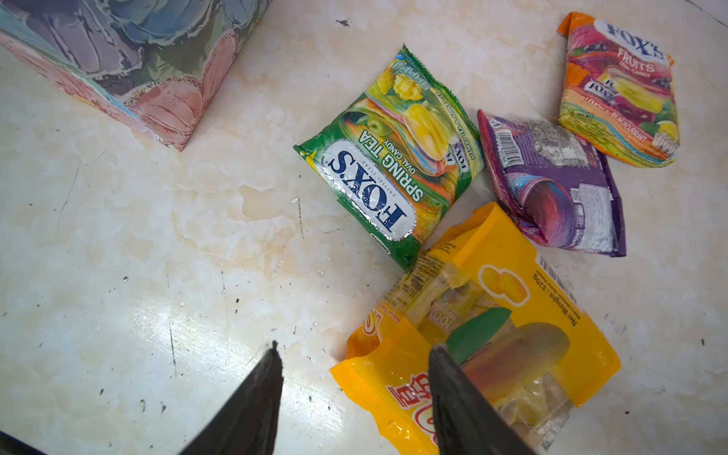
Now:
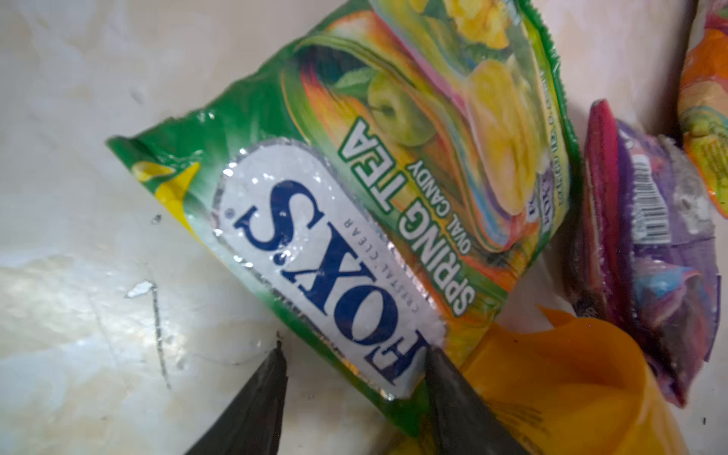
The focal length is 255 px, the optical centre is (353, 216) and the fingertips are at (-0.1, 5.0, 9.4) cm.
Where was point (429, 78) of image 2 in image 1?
[388, 114]
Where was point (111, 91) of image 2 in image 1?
[287, 137]
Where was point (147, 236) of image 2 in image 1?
[297, 182]
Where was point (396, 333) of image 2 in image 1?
[386, 204]
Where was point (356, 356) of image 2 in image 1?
[372, 215]
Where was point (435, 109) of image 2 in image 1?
[391, 123]
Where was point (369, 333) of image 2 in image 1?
[375, 205]
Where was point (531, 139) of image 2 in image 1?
[441, 130]
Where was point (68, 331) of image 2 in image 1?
[274, 213]
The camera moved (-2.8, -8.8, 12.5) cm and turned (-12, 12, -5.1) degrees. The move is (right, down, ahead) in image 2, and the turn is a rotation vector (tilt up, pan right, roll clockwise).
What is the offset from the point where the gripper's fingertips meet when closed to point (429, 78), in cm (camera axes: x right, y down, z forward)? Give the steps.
Match in image 1: (388, 114)
Lens distortion: small
With the camera's turn undone = (388, 114) rotated by (12, -12, 5.1) degrees = (348, 48)
Disparity in x = 348 - 429 = -81 px
Pixels from centre = 348 - 353 = -5 px
Depth = (focal length × move right - pixels from centre × move ahead) / disparity = (255 × (-2.8) - (-5) × 12.5) / (-81) = (-714 - (-62.5)) / (-81) = -651.5 / (-81) = 8.0 cm
Right of the camera ≈ 2.4 cm
Down from the camera ≈ -4.1 cm
From the fingertips = (right, down, depth) - fingertips = (2.4, -4.1, 8.0) - (-0.1, 5.0, 9.4) = (2.5, -9.1, -1.4) cm
Would closing now pinch that exact spot? no
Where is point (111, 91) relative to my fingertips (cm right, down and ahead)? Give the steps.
Match in image 1: (287, 137)
Lens distortion: small
With the camera's turn undone = (287, 137) rotated by (12, -12, 5.1) degrees = (227, 54)
Disparity in x = 227 - 111 = 116 px
Pixels from centre = 227 - 353 = -126 px
Depth = (focal length × move right - pixels from centre × move ahead) / disparity = (255 × (-2.8) - (-126) × 12.5) / 116 = (-714 - (-1575)) / 116 = 861 / 116 = 7.4 cm
Right of the camera ≈ -7.0 cm
Down from the camera ≈ -3.4 cm
From the fingertips = (right, down, depth) - fingertips = (-7.0, -3.4, 7.4) - (-0.1, 5.0, 9.4) = (-6.9, -8.4, -2.0) cm
Would closing now pinch that exact spot? no
